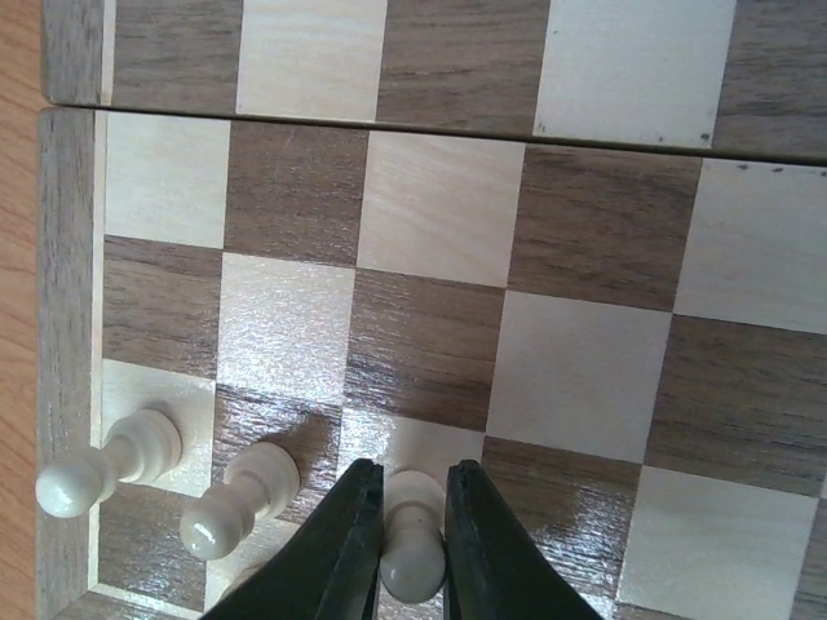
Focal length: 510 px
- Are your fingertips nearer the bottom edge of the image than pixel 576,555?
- No.
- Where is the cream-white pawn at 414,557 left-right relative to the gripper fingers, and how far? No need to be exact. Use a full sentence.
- Relative to the jaws, the side-to-side position of the cream-white pawn at 414,557 is 1 mm to the left.
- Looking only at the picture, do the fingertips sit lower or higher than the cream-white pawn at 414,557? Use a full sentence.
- The fingertips are higher in the picture.
